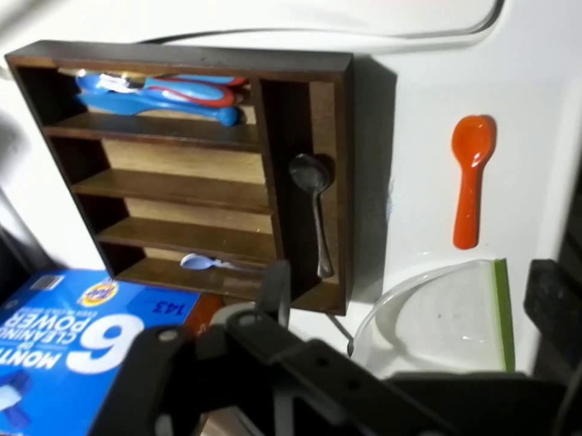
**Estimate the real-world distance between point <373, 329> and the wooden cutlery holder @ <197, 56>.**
37.8 cm

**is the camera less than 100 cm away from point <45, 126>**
yes

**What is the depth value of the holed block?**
I can't tell, because I don't see any holed block.

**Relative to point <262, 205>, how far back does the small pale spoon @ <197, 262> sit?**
12.7 cm

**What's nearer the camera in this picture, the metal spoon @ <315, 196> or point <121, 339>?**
the metal spoon @ <315, 196>

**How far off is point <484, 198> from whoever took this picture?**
41.9 cm

